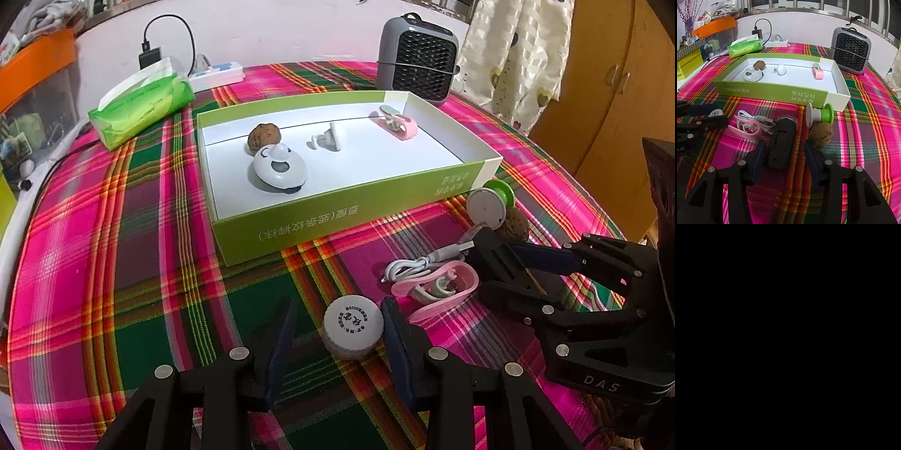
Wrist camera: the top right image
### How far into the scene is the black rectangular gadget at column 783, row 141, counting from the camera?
roughly 11.0cm

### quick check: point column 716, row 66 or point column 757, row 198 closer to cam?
point column 757, row 198

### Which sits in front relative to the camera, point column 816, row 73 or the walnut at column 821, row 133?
the walnut at column 821, row 133

